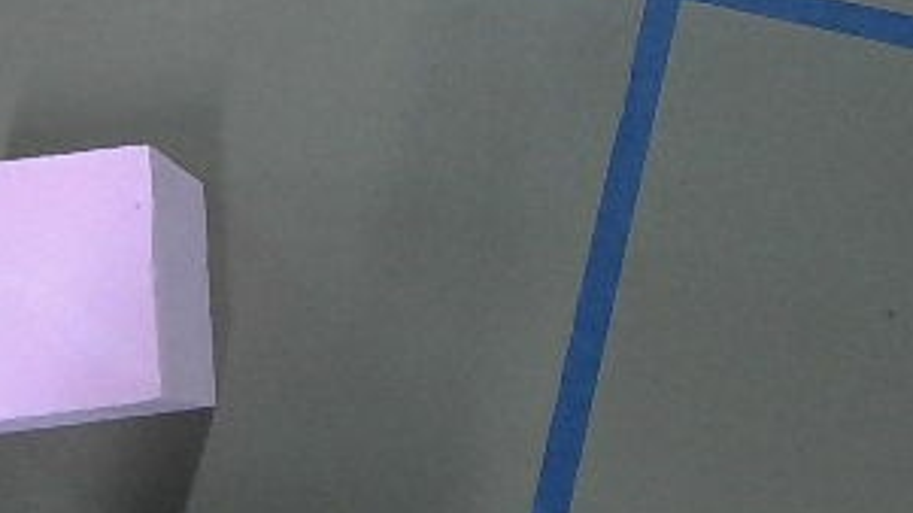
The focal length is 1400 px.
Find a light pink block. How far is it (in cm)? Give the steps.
Position in the image: (56, 274)
Edges: (48, 160), (63, 424)
Apparent size = √((63 - 48)² + (424 - 160)²) = 264 px
Real size ≈ 6.4 cm
Depth = focal length · real size / apparent size = 1400 · 6.4 / 264 = 33.9 cm
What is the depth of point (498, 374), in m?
0.39
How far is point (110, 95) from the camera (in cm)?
41.2
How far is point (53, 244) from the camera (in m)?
0.34
